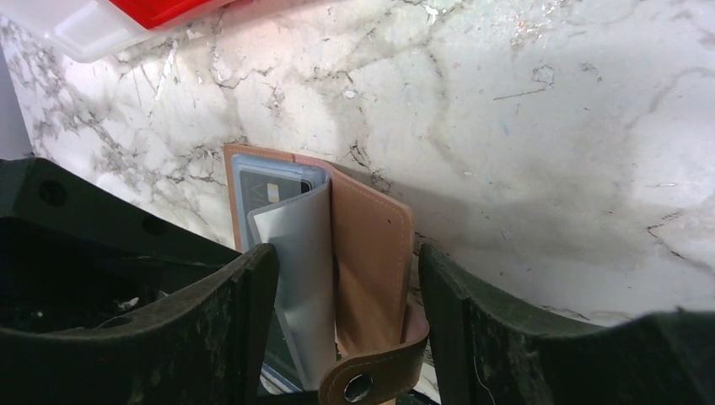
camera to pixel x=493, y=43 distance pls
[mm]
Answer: 127 millimetres from the camera.
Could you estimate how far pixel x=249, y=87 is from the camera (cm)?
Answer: The depth is 21.2 centimetres.
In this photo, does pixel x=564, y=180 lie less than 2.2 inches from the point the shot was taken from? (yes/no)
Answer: No
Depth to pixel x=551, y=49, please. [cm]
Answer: Close to 11.8 centimetres.
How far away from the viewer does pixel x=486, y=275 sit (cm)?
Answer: Somewhere near 15.4 centimetres.
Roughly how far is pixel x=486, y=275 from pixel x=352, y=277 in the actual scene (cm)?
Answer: They're about 6.0 centimetres apart.
